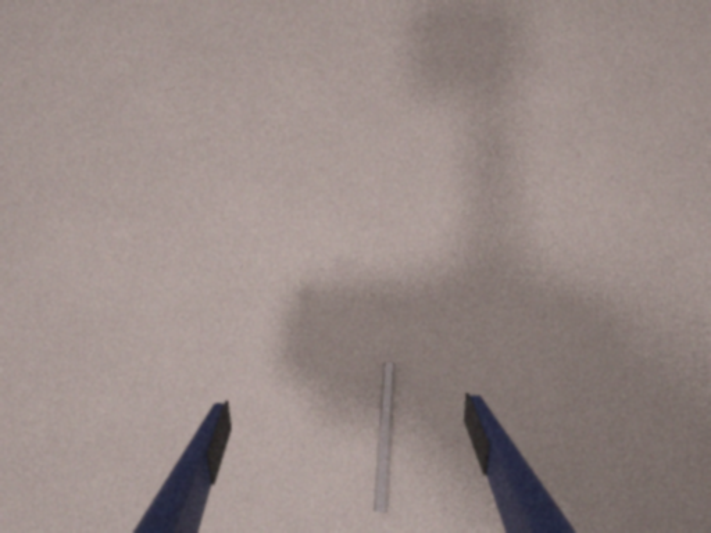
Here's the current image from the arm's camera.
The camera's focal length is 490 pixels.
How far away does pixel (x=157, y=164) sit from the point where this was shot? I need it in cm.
27.8
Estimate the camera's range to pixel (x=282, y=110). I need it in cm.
28.8
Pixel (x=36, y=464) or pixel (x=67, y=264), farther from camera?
pixel (x=67, y=264)
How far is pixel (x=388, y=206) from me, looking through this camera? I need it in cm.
25.4
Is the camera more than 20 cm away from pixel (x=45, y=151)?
yep
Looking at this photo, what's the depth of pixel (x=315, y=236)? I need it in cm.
25.0
